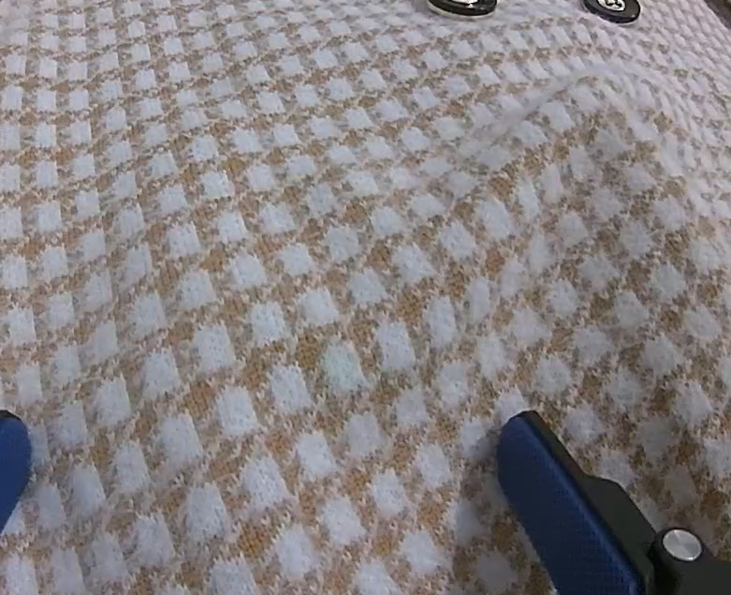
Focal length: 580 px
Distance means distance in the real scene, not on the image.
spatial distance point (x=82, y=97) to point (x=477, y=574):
6.0 in
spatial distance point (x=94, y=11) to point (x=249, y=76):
2.6 in
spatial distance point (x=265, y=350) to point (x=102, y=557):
1.9 in
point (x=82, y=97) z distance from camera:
5.5 in
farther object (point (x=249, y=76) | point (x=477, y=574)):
point (x=249, y=76)
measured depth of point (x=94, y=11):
6.3 in
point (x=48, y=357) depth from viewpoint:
4.1 in
